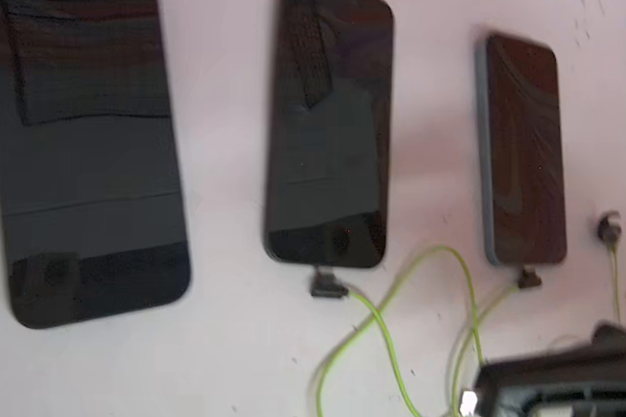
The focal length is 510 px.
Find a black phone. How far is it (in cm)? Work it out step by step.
Pixel: (521, 155)
Edges: (514, 38), (527, 265)
Size in pixels = √((527 − 514)² + (265 − 38)²) = 227 px
Actual size ≈ 14.6 cm
Distance = focal length × actual size / size in pixels = 510 × 14.6 / 227 = 32.8 cm
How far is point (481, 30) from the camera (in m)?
0.351
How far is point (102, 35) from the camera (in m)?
0.224
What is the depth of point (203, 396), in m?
0.233
